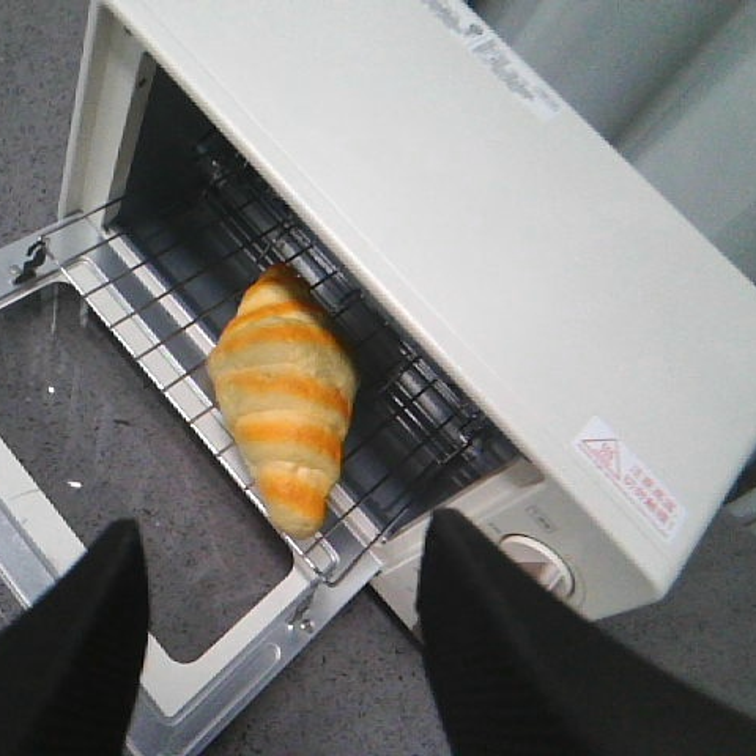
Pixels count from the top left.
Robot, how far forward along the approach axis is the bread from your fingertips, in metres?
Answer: 0.260m
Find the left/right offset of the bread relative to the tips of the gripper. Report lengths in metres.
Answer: left 0.003m
